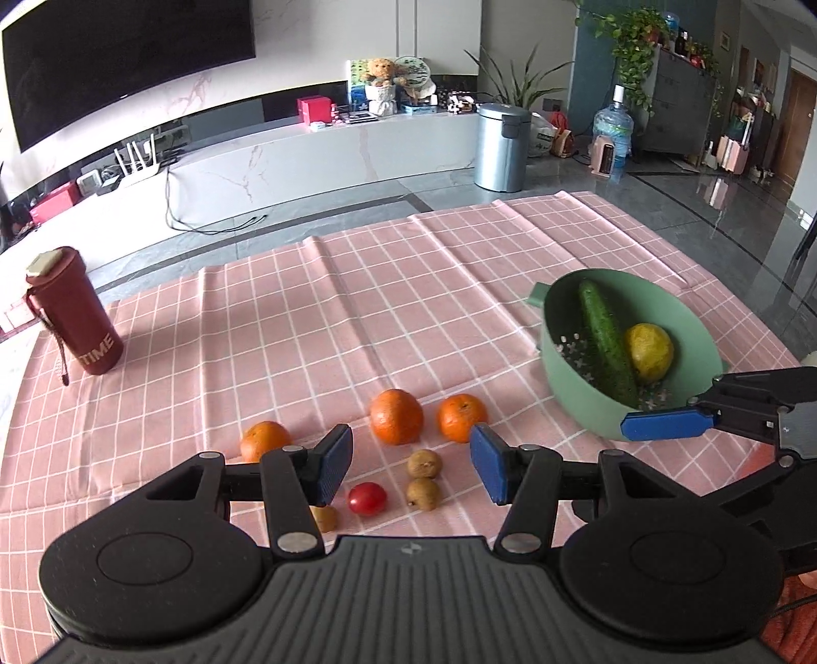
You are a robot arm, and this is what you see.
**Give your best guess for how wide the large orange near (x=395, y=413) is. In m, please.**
Something like 0.044 m.

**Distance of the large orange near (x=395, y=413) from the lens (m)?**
The camera is 0.301 m from the large orange near (x=395, y=413).

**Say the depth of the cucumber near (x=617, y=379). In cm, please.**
Roughly 32.3 cm from the viewpoint.

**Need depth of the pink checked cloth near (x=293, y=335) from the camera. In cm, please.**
Around 41.8 cm.

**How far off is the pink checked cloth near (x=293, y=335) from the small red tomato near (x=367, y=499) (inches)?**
8.7 in or so.

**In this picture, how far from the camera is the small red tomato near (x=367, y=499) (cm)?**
About 26.6 cm from the camera.

